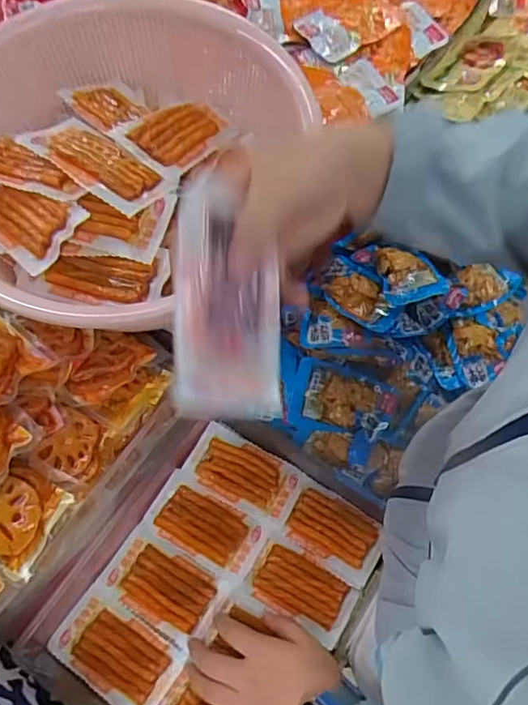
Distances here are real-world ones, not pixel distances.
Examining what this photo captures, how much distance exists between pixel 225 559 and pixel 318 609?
103 millimetres

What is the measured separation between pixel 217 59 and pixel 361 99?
6.19 inches

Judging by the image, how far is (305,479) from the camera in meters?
0.580

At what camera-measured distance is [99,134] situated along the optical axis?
1.657 ft

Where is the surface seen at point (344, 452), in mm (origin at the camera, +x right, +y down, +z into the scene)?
(82, 102, 556)

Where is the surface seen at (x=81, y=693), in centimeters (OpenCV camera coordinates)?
(-16.9, 31.6, 50.3)

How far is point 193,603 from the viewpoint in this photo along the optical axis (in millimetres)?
531

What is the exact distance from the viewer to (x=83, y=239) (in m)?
0.474

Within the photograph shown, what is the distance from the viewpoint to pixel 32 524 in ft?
1.408

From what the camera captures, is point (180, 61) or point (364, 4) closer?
point (180, 61)

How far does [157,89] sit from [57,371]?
29.9 centimetres

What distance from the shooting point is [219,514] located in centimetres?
56.4

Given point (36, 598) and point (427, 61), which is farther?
point (427, 61)

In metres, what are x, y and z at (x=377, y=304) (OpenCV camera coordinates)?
(0.117, -0.049, 0.569)

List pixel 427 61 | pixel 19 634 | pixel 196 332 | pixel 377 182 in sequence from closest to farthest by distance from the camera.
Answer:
pixel 196 332 → pixel 377 182 → pixel 19 634 → pixel 427 61

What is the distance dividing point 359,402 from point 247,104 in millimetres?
304

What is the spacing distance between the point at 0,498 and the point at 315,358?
1.015 ft

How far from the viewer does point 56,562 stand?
529 mm

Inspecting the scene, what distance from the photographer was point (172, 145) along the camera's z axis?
1.671 ft

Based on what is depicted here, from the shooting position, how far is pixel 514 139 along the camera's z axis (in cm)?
34.3

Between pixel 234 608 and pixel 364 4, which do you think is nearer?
pixel 234 608

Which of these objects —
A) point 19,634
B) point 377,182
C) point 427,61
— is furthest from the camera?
point 427,61

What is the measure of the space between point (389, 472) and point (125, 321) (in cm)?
29.6
